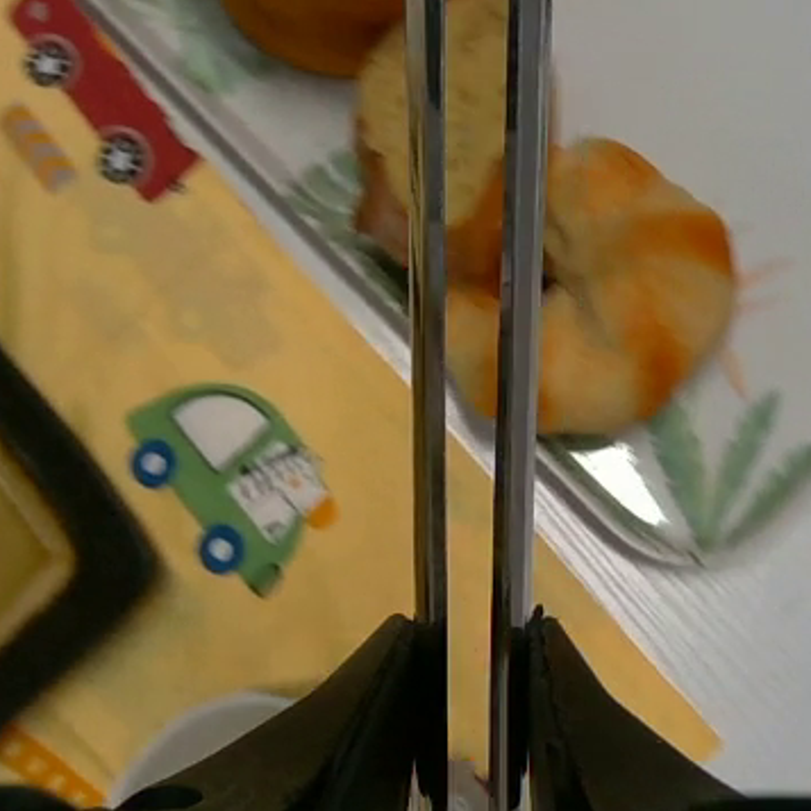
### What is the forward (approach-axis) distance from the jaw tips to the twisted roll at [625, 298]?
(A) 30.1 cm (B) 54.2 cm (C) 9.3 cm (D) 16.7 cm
(D) 16.7 cm

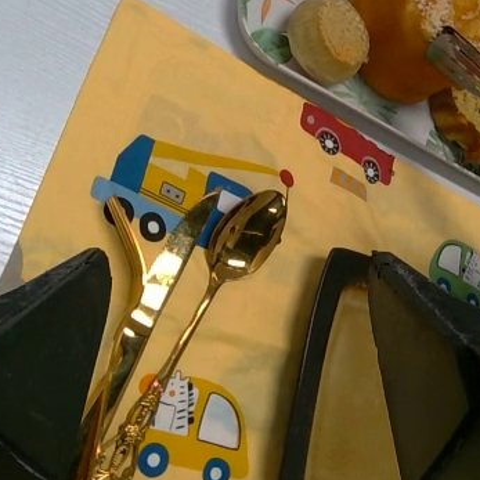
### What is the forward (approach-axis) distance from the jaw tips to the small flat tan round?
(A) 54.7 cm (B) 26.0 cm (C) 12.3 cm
(B) 26.0 cm

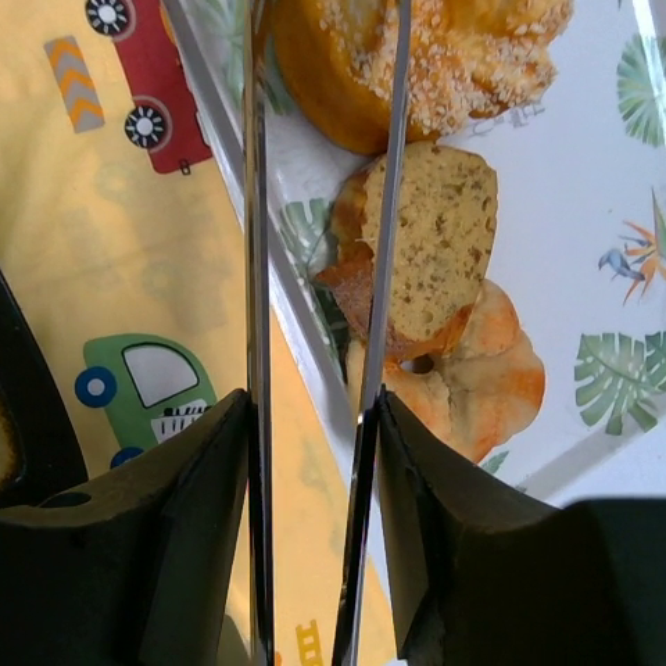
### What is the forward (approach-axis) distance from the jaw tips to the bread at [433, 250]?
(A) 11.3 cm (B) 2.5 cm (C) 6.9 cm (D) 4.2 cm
(A) 11.3 cm

